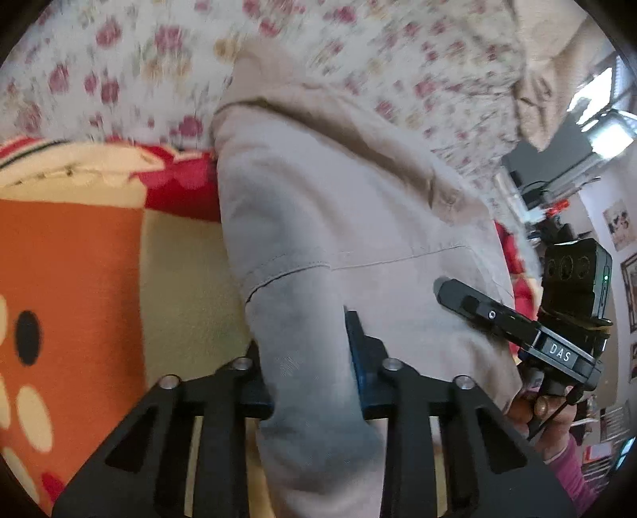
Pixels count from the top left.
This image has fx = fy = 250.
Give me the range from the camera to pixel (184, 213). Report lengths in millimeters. ~175 mm.
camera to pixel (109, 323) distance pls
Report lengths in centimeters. ~10.5 cm.
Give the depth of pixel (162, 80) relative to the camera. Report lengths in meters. ~0.136 m.
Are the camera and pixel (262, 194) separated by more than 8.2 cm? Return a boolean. True
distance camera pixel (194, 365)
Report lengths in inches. ~4.8 in.
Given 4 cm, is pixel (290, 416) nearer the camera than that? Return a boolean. False
